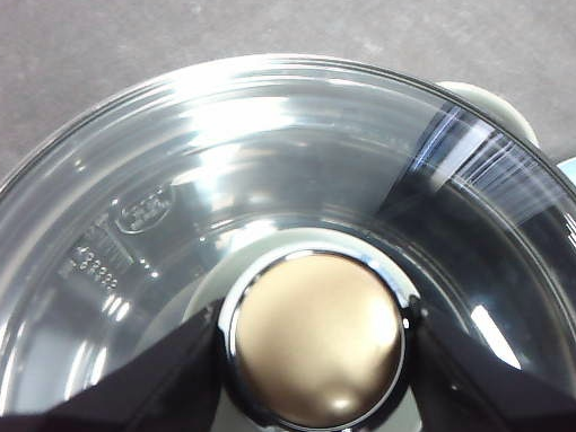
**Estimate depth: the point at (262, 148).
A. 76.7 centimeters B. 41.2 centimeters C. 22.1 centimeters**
C. 22.1 centimeters

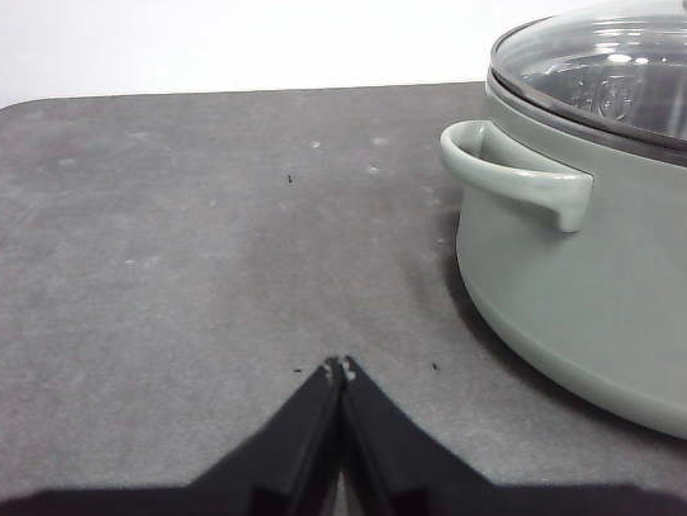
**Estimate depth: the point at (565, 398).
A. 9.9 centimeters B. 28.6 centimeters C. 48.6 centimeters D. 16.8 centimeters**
B. 28.6 centimeters

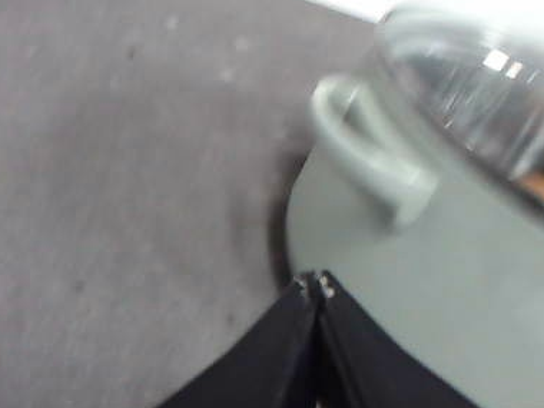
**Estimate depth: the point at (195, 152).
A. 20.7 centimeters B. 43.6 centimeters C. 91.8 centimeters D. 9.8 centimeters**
B. 43.6 centimeters

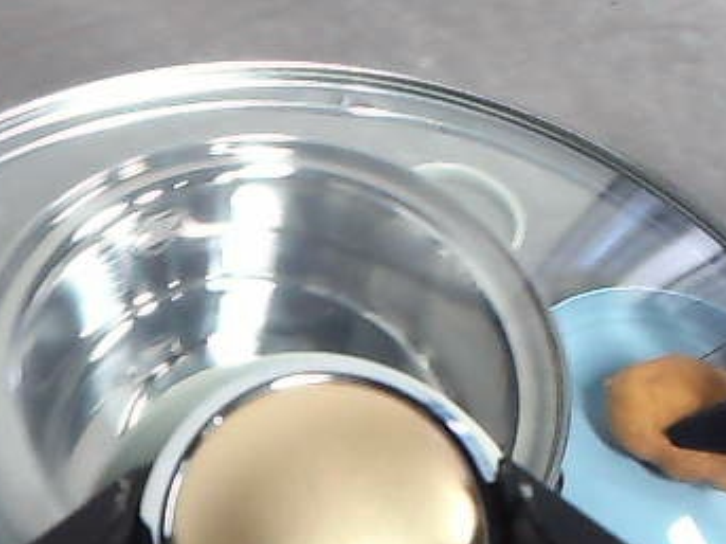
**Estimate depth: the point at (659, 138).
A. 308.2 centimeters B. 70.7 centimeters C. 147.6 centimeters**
B. 70.7 centimeters

